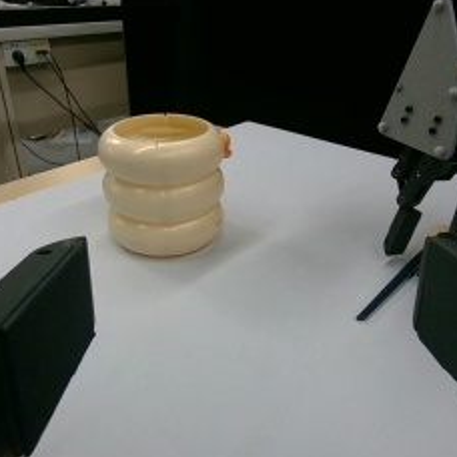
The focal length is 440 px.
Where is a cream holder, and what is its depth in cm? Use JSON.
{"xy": [163, 153], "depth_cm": 32.0}
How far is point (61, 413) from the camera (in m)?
0.235
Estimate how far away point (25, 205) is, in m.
0.451
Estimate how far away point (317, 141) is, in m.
0.648
